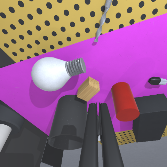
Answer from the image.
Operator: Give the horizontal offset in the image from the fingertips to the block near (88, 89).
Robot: About 1.3 centimetres left, I think.
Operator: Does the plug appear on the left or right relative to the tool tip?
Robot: From what I can see, right.
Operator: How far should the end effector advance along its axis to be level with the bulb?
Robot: Something like 7.2 centimetres.
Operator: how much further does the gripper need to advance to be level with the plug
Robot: Around 11.1 centimetres forward.
